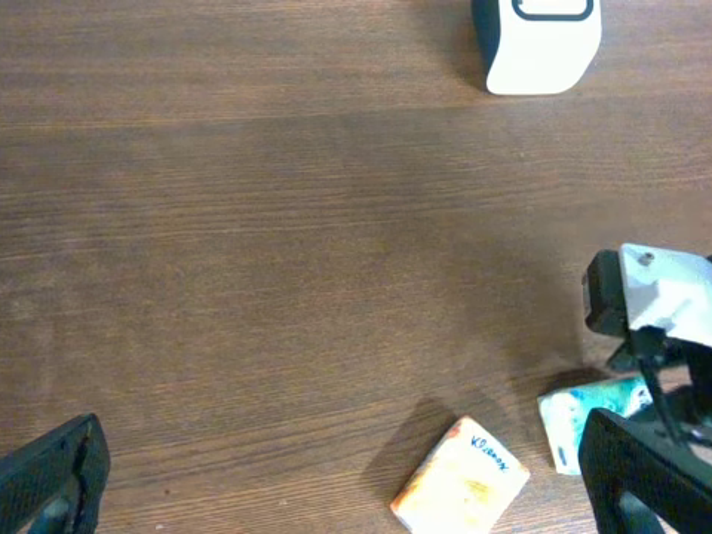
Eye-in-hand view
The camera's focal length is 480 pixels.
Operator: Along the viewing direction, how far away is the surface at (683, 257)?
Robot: 0.257 metres
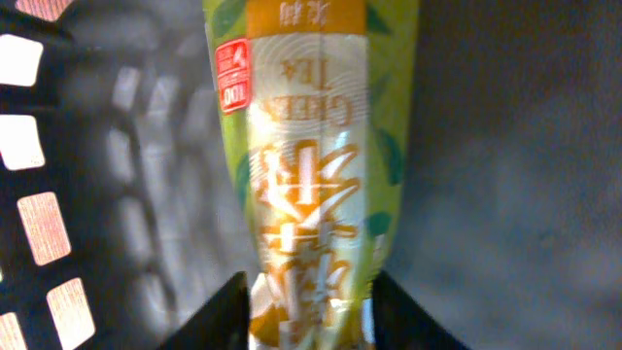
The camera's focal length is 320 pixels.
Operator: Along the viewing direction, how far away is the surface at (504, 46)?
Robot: 0.103 metres
